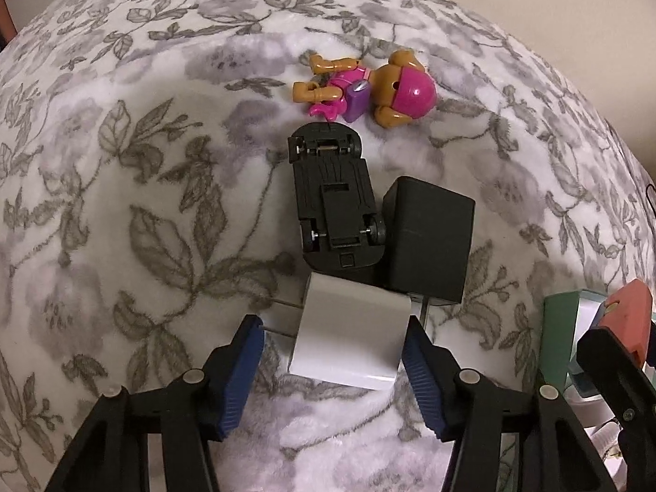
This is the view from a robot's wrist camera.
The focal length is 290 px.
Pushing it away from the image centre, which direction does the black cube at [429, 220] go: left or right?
right

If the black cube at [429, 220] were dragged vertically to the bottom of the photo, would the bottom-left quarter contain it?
no

